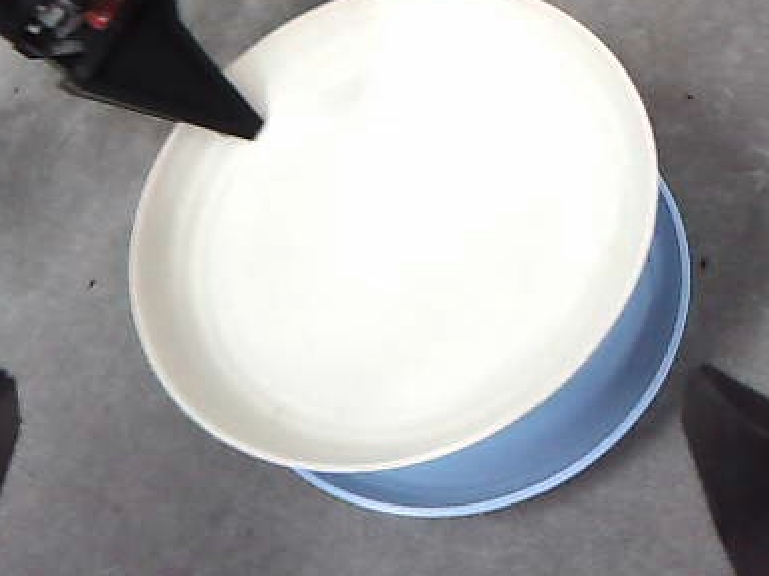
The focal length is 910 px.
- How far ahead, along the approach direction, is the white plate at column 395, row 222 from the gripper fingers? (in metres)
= 0.225
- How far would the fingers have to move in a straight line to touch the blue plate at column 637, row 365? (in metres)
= 0.245
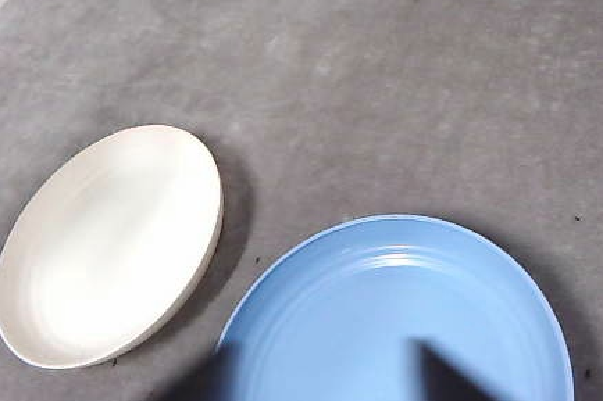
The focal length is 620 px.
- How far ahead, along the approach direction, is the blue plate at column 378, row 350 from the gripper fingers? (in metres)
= 0.195
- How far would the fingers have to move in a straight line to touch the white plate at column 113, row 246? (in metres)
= 0.394
